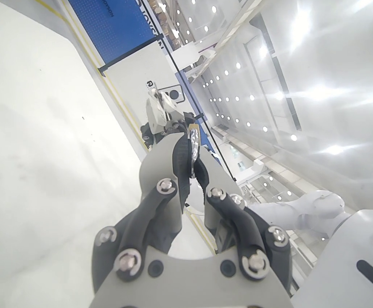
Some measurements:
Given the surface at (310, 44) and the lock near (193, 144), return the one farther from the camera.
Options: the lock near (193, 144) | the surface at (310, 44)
the surface at (310, 44)
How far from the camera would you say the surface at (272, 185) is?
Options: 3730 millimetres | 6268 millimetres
6268 millimetres
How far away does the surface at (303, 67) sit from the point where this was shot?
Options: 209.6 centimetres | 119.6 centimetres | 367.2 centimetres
367.2 centimetres
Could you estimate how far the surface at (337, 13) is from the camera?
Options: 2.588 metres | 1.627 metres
2.588 metres
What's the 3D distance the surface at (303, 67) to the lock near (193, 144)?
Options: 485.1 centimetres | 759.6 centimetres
485.1 centimetres
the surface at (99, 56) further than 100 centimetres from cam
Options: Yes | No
Yes
